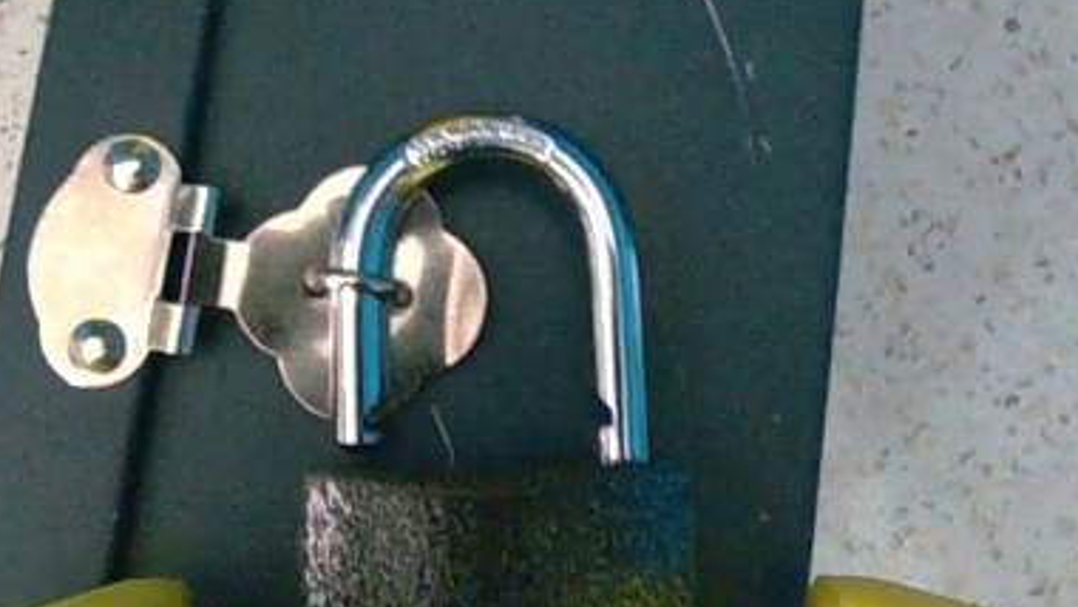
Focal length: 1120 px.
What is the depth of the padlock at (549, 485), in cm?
9.1
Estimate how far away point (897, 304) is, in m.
0.22
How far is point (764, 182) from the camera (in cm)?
10.5
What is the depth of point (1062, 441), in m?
0.22
